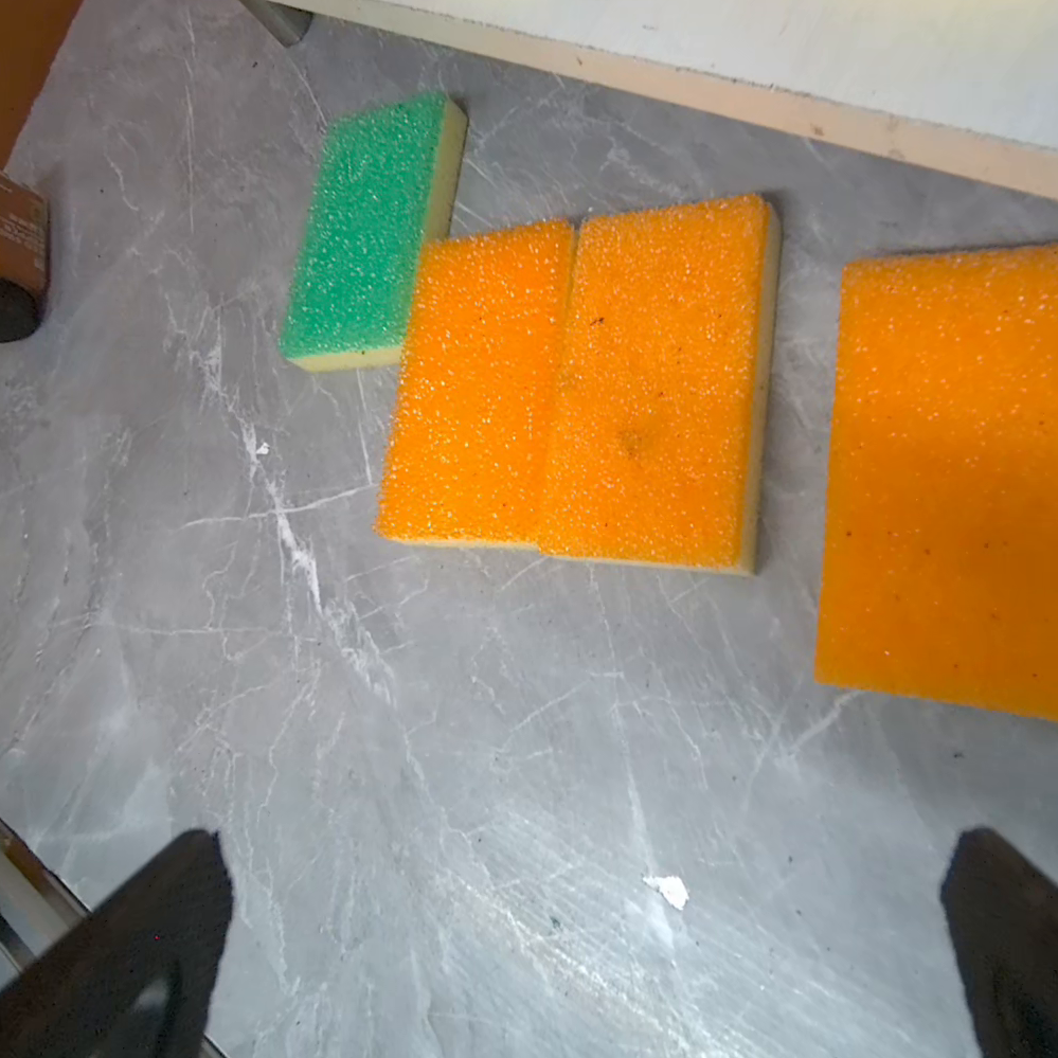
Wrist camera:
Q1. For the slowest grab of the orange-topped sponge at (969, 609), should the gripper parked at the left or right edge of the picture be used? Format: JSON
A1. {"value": "left"}

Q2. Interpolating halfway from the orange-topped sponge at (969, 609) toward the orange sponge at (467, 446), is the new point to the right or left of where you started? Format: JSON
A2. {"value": "left"}

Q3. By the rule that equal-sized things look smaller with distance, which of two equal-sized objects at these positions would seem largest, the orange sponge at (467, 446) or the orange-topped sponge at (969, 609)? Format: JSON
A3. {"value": "the orange-topped sponge"}

